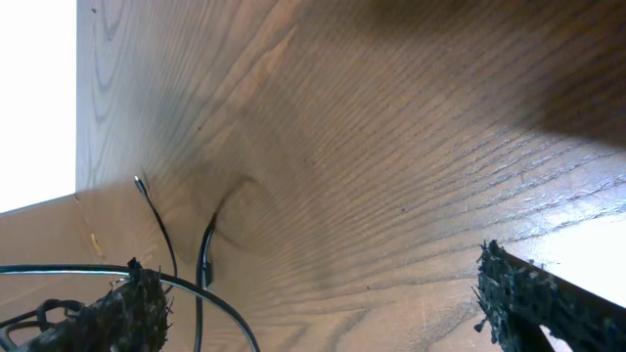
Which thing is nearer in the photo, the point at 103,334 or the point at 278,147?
the point at 103,334

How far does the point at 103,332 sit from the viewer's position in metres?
0.072

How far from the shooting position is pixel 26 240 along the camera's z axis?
0.824 m

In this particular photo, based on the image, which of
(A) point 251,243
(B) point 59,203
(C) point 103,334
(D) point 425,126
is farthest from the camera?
(B) point 59,203

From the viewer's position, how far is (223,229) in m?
0.341

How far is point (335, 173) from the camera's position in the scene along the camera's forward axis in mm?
210

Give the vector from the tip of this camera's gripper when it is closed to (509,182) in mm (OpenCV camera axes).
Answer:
(89, -31, 46)

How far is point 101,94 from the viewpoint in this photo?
0.495 meters

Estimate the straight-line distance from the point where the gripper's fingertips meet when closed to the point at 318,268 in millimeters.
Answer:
160

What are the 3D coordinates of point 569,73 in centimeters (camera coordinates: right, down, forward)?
(9.6, -3.7, 11.6)

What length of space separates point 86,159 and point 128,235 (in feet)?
0.702

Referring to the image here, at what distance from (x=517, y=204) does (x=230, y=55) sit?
0.712 ft

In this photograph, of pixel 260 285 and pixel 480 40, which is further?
pixel 260 285

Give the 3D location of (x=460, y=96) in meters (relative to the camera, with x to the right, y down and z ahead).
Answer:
(0.069, -0.036, 0.144)

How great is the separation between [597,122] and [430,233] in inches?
3.44

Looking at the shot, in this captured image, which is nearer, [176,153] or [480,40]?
[480,40]

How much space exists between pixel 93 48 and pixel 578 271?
0.586 metres

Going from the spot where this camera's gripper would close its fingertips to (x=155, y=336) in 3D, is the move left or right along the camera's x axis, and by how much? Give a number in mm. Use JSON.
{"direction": "left", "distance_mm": 45}

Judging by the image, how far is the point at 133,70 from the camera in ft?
1.256

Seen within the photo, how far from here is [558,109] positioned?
122mm

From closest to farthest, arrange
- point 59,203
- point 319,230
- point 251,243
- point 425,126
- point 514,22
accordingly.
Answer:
point 514,22 → point 425,126 → point 319,230 → point 251,243 → point 59,203

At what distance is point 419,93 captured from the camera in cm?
15.6

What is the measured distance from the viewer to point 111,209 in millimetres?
669

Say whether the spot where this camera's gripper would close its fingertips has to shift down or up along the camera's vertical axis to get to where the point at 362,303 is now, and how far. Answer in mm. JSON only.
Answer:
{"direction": "down", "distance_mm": 58}

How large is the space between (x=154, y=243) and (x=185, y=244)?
0.442 feet

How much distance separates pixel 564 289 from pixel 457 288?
114 mm

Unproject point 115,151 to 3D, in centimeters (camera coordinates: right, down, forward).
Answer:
(-32.6, -3.9, 52.9)
